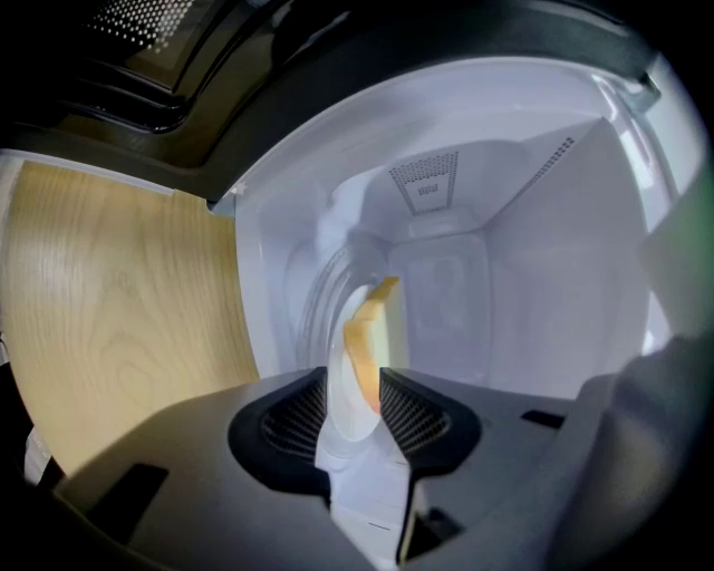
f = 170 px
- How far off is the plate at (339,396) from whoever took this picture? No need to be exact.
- approximately 12 cm
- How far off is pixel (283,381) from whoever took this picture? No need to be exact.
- approximately 8 cm
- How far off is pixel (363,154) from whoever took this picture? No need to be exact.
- approximately 6 cm
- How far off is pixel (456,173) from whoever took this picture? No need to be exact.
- approximately 12 cm
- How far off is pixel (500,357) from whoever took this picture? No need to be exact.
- approximately 22 cm
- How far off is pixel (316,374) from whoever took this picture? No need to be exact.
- approximately 10 cm
